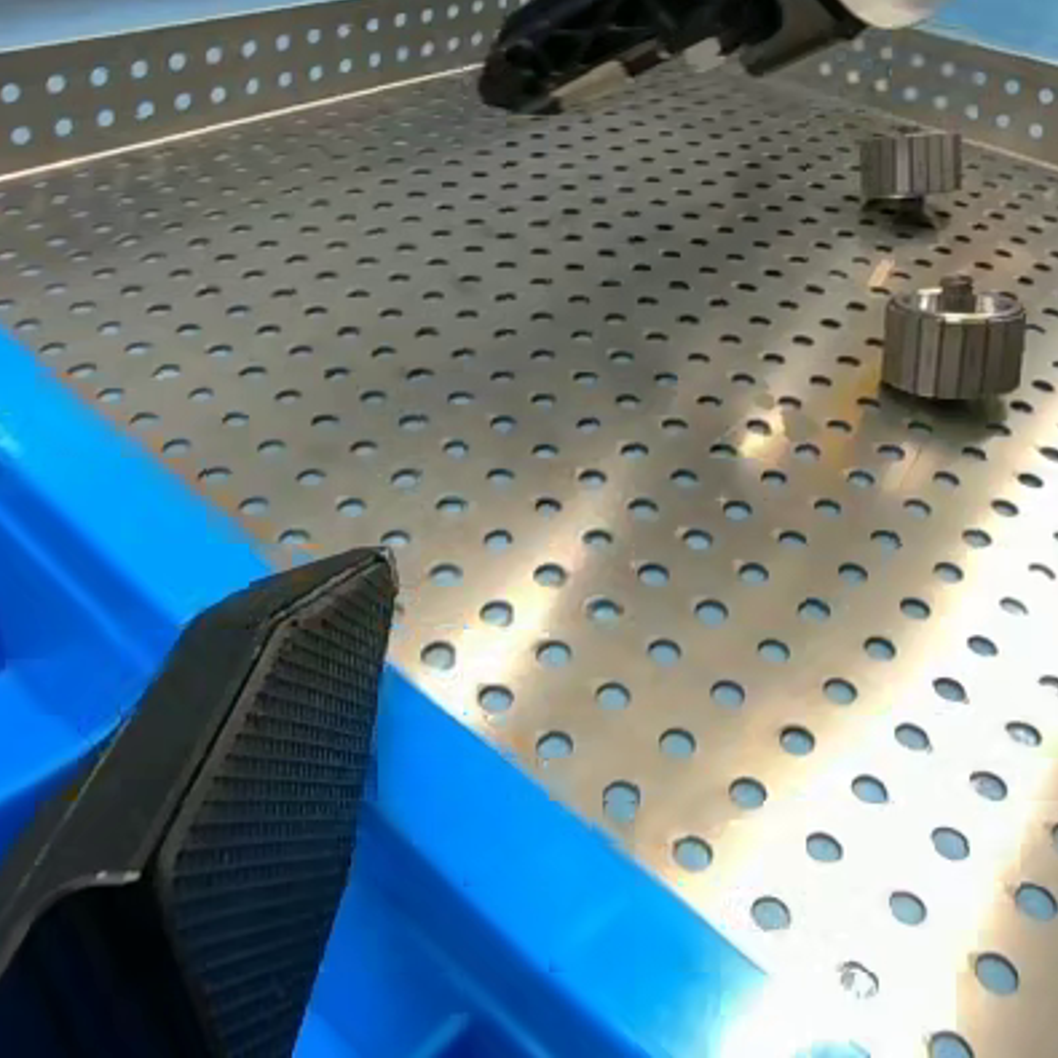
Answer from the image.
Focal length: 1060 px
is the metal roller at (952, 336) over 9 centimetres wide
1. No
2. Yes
1. No

